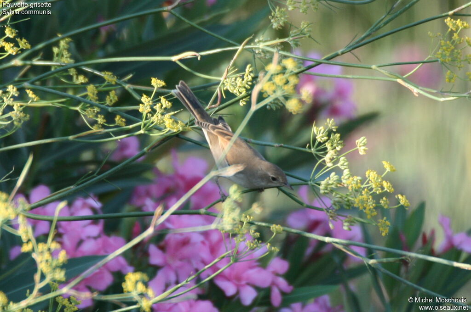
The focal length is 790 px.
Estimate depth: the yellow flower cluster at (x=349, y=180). I'd say 20.3 inches.
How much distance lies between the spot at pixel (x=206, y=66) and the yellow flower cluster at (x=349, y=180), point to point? It's about 14.4 inches.
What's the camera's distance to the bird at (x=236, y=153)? It's roughly 29.4 inches from the lens.
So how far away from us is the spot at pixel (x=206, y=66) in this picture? About 33.4 inches from the camera.
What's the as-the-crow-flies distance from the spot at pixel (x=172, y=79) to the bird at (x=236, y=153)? I get 5.3 inches.
